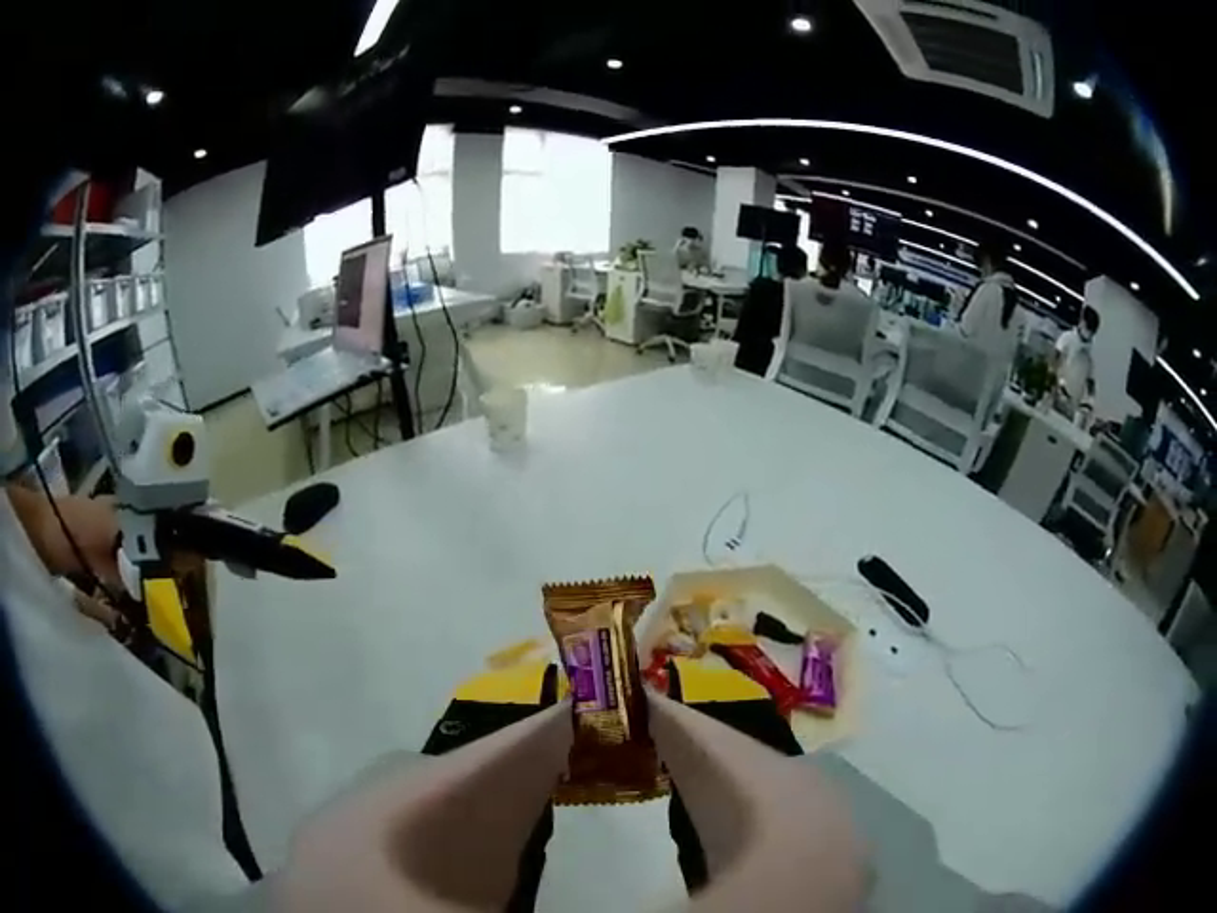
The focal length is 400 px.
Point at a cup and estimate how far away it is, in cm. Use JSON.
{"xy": [504, 407], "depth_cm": 56.9}
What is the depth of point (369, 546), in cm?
41.0
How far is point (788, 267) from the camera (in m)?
1.93
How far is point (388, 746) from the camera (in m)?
0.23
